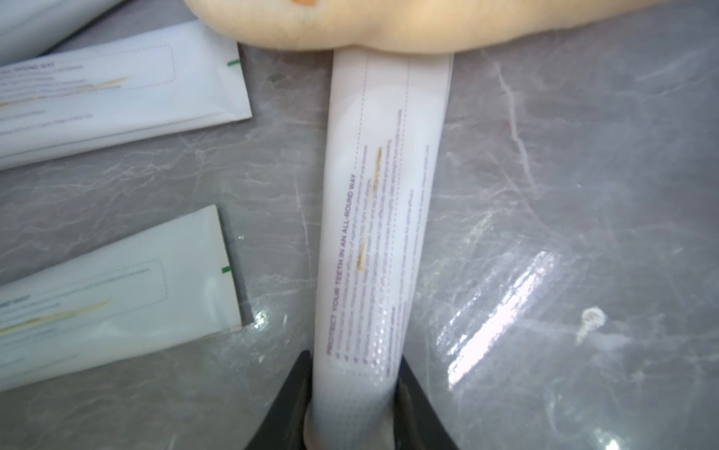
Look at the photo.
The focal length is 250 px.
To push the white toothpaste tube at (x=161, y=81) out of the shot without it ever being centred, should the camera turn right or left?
right
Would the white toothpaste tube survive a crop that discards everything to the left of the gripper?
no
